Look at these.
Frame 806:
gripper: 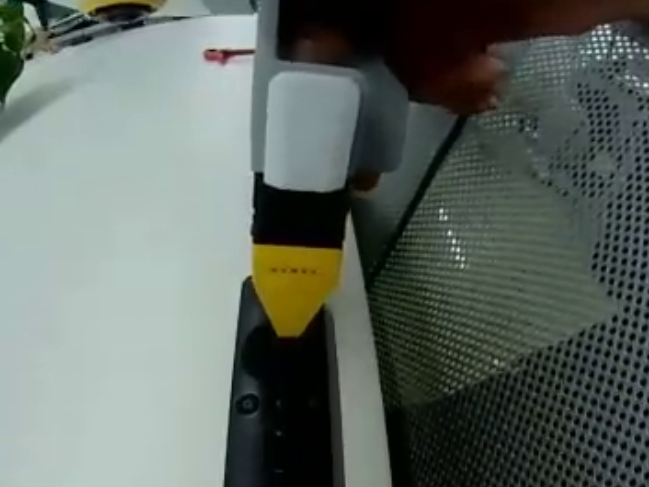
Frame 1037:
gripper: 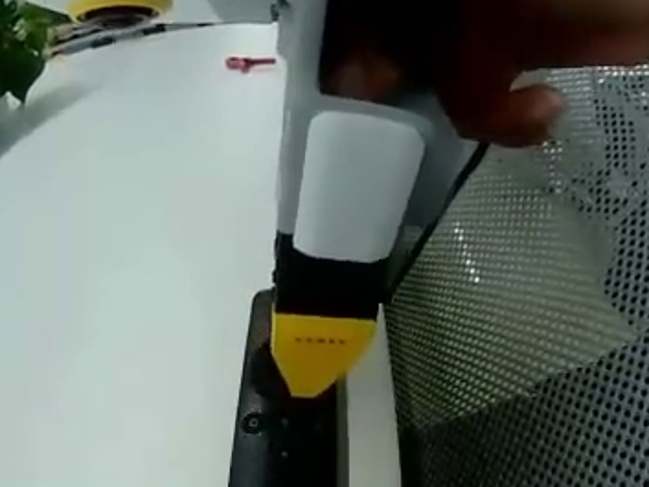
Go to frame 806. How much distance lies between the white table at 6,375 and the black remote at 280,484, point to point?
15.4 cm

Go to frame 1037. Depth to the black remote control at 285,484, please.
9.7 cm

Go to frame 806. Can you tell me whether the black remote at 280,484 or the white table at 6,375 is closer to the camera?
the black remote

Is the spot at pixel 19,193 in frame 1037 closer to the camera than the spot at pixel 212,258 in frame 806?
no

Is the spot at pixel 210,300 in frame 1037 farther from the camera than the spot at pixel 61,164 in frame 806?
no

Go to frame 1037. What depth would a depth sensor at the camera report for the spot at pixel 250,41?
83.5 cm

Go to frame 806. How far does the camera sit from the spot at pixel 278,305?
13.0 cm

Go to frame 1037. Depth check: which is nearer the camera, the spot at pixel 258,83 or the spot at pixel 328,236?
the spot at pixel 328,236

